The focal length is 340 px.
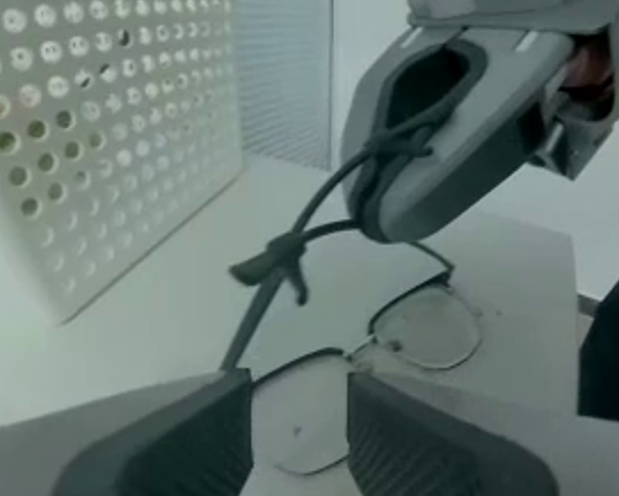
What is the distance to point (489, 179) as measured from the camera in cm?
12.0

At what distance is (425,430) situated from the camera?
0.073 m

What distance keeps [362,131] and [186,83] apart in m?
0.138

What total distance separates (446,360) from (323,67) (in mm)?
986

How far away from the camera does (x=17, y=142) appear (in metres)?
0.115

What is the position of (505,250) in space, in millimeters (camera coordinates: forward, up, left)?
(231, -4, -141)

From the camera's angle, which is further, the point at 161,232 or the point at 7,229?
the point at 161,232

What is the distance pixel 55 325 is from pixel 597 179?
1331 mm

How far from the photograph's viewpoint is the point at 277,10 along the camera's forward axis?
708 millimetres

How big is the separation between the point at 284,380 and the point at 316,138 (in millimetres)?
992

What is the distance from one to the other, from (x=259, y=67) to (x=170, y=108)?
24.70 inches

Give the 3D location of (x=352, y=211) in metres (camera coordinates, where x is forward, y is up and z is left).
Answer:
(0.129, 0.014, -0.016)

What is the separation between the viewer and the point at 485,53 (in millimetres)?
119

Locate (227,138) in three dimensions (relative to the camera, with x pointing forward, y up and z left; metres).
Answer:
(0.280, 0.094, 0.071)

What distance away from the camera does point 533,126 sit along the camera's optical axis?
11.2 centimetres

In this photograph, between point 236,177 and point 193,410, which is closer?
point 193,410

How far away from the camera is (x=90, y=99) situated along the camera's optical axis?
14.3cm

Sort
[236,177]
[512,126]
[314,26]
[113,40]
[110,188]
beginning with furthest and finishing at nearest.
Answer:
[314,26]
[236,177]
[110,188]
[113,40]
[512,126]

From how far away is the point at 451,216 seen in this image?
0.409 feet

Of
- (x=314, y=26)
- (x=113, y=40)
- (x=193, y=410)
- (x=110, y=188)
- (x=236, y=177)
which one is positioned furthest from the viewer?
(x=314, y=26)

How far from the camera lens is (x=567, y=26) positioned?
0.316 ft

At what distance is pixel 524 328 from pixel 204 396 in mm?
173
